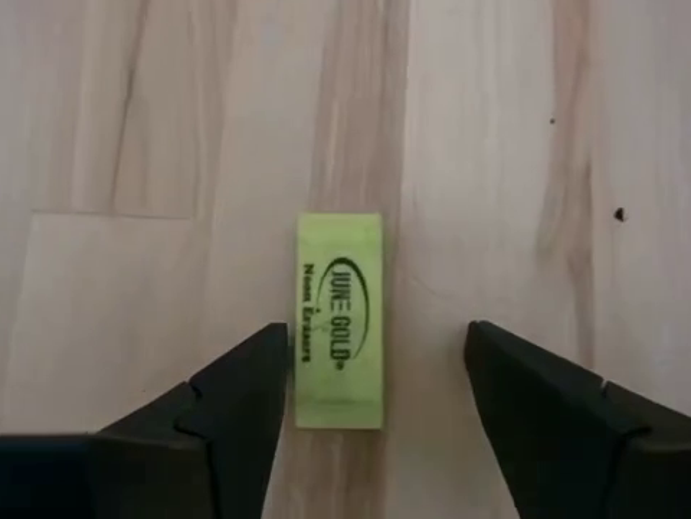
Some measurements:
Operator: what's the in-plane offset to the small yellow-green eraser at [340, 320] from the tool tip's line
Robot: 0.3 in left, then 0.3 in up
